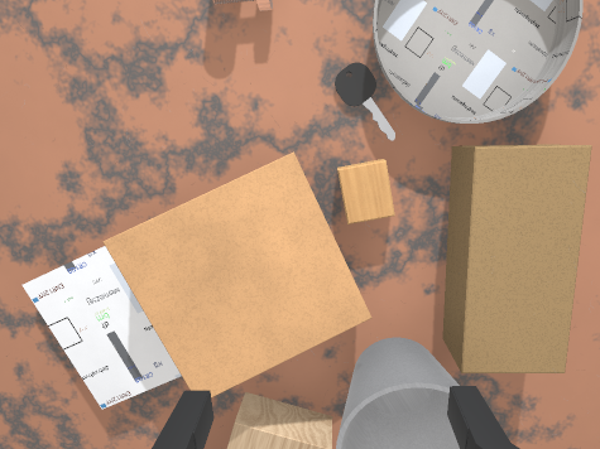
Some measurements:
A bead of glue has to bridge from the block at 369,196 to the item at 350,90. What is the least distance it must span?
1.3 centimeters.
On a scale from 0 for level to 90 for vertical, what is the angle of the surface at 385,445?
79°.
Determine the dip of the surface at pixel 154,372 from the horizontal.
0°.
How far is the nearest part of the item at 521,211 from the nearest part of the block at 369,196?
4.0 centimeters.
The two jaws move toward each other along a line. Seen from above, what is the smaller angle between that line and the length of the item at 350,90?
55°.
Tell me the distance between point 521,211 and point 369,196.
8.9 centimeters.
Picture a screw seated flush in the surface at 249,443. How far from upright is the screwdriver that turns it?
0°.
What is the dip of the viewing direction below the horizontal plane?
77°.
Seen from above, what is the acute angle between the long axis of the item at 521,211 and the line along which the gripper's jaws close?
90°.
